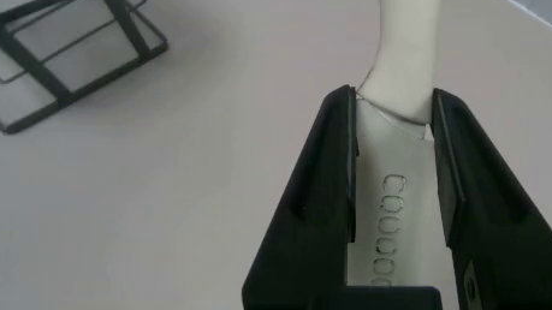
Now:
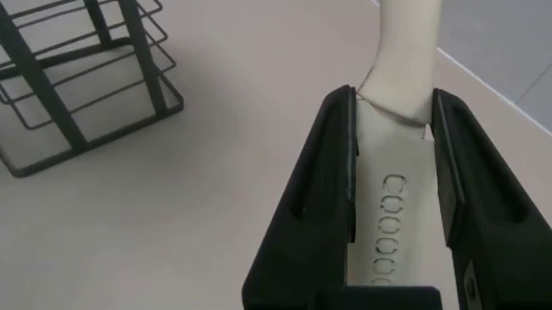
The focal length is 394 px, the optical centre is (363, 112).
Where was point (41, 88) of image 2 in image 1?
[4, 40]
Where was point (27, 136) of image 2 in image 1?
[3, 90]
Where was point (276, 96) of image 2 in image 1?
[266, 26]
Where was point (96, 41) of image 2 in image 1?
out of view
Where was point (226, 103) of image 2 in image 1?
[214, 38]
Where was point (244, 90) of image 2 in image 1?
[232, 23]
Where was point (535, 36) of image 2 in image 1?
out of view
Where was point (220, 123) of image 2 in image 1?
[210, 59]
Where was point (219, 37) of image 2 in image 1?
out of view
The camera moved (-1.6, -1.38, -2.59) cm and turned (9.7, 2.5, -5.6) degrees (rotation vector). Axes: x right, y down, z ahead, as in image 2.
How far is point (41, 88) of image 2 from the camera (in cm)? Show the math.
In image 1: (4, 40)
Lens distortion: small
Without the rotation = (4, 40) rotated by (-9.7, -2.5, 5.6) degrees = (-14, 70)
Parallax in x = -14 - 41 = -55 px
Pixels from centre = -14 - 363 = -377 px
Depth = (focal length · move right - pixels from centre · move ahead) / parallax = (394 · (-1.6) - (-377) · (-2.59)) / (-55) = (-630.4 - 976.43) / (-55) = -1606.83 / (-55) = 29.2 cm
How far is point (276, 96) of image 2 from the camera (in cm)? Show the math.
In image 1: (266, 26)
Lens distortion: small
Without the rotation = (266, 26) rotated by (-9.7, -2.5, 5.6) degrees = (256, 84)
Parallax in x = 256 - 276 = -20 px
Pixels from centre = 256 - 363 = -107 px
Depth = (focal length · move right - pixels from centre · move ahead) / parallax = (394 · (-1.6) - (-107) · (-2.59)) / (-20) = (-630.4 - 277.13) / (-20) = -907.53 / (-20) = 45.4 cm
